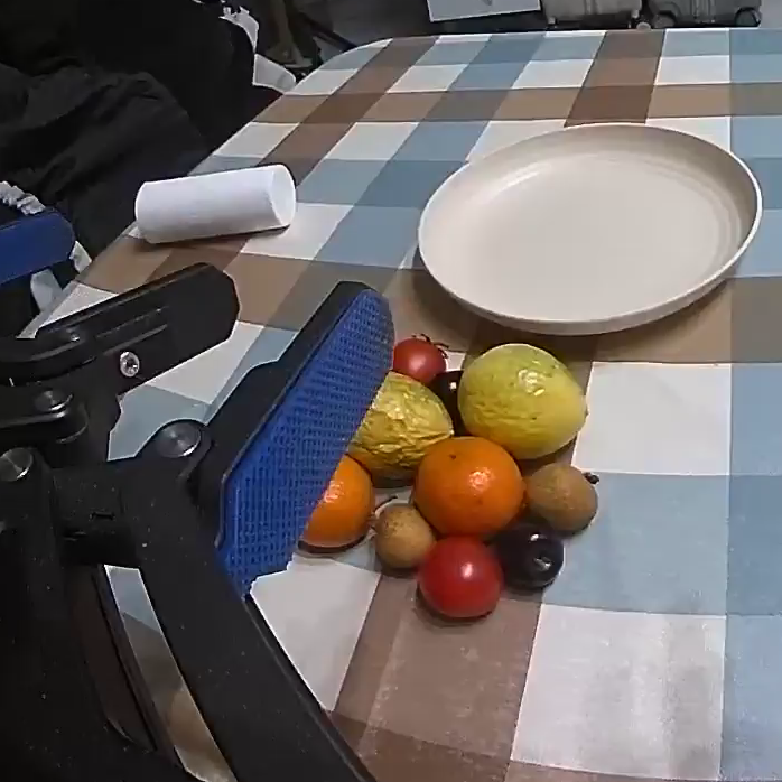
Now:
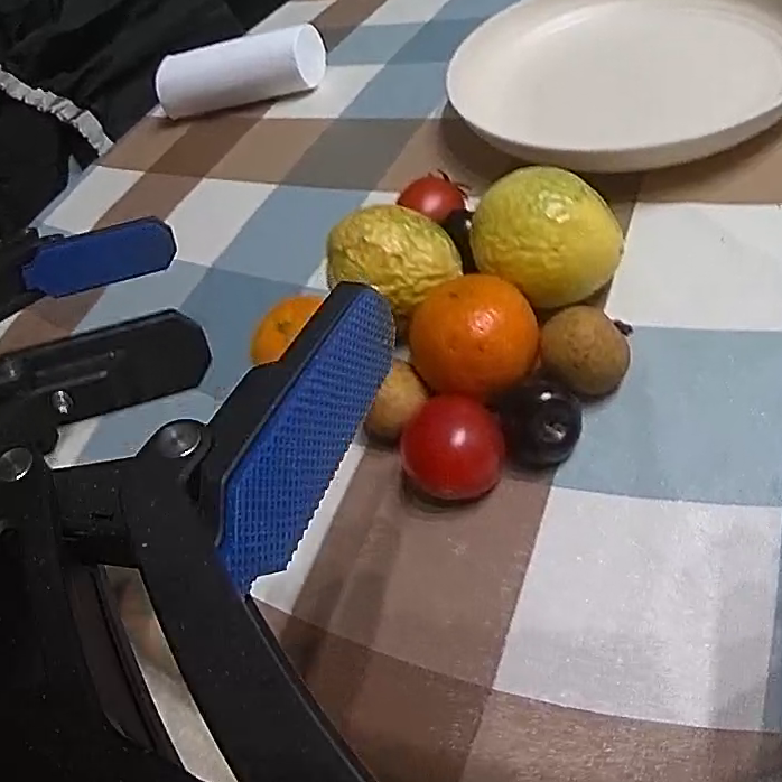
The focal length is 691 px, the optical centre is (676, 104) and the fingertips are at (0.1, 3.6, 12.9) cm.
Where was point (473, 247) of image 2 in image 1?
[461, 410]
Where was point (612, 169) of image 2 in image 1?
[571, 333]
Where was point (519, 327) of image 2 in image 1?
[508, 481]
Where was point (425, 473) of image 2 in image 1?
[439, 598]
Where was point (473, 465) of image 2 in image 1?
[479, 592]
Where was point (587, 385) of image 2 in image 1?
[564, 525]
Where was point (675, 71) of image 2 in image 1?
[622, 231]
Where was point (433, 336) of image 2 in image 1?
[437, 490]
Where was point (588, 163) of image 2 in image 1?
[551, 328]
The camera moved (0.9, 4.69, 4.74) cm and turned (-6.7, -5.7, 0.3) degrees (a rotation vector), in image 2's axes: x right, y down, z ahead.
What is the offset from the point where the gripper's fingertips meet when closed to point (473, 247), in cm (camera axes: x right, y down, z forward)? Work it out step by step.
Match in image 1: (461, 410)
Lens distortion: too large to triangulate
Estimated depth ~ 23.6 cm
Right of the camera ~ -7.3 cm
Down from the camera ~ 5.1 cm
From the fingertips = (right, down, depth) - fingertips = (-7.3, 5.1, 23.6) - (0.1, 3.6, 12.9) = (-7.4, 1.5, 10.7) cm
Would closing now pinch that exact spot? no
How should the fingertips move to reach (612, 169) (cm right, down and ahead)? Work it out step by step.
Match in image 1: (571, 333)
Lens distortion: too large to triangulate
Estimated depth ~ 29.1 cm
Right of the camera = (x - centre x) * depth / focal length = (612 - 676) * 29.1 / 691 = -2.7 cm
Down from the camera = (y - centre y) * depth / focal length = (169 - 104) * 29.1 / 691 = 2.7 cm
From the fingertips = (right, down, depth) - fingertips = (-2.7, 2.7, 29.1) - (0.1, 3.6, 12.9) = (-2.8, -0.9, 16.2) cm
Would closing now pinch that exact spot? no
